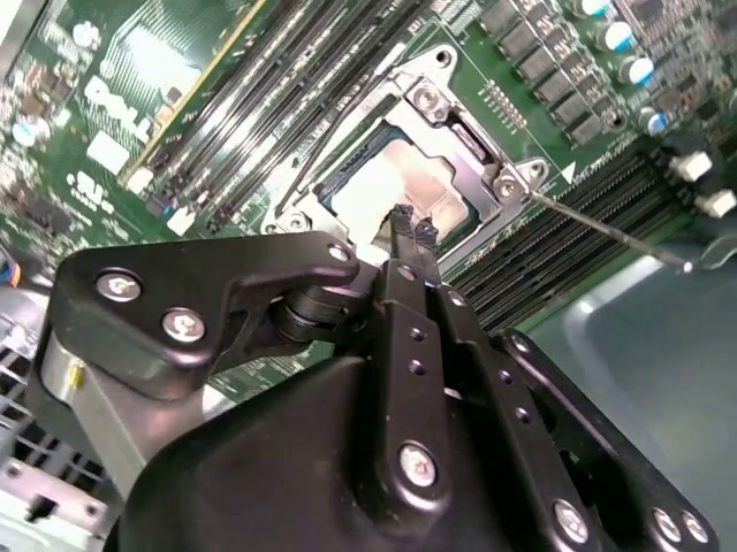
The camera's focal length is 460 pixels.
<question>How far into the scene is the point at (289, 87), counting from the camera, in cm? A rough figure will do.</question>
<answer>16 cm</answer>
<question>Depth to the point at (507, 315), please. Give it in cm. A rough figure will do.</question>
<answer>21 cm</answer>
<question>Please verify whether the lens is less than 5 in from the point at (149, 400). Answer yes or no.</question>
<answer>yes</answer>
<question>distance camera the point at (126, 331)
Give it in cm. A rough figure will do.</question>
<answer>6 cm</answer>
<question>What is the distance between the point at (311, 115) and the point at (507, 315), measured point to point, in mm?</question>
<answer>122 mm</answer>
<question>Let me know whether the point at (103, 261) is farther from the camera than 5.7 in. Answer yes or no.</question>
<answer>no</answer>
